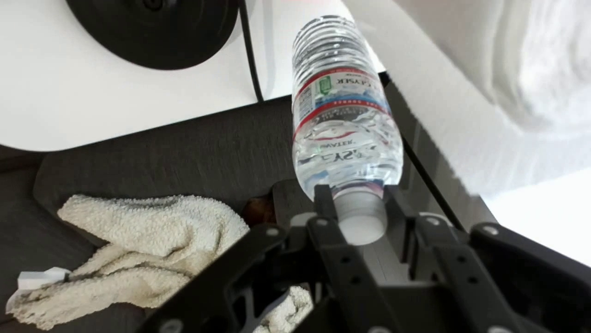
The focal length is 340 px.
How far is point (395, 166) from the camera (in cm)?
17.9
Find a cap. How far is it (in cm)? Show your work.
Position in the image: (360, 207)
Edges: (356, 191), (367, 244)
Size in pixels = √((367 - 356)² + (244 - 191)²) = 54 px
Actual size ≈ 2.5 cm
Depth = focal length · actual size / size in pixels = 340 · 2.5 / 54 = 15.7 cm
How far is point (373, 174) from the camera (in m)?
0.174
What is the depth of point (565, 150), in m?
0.124
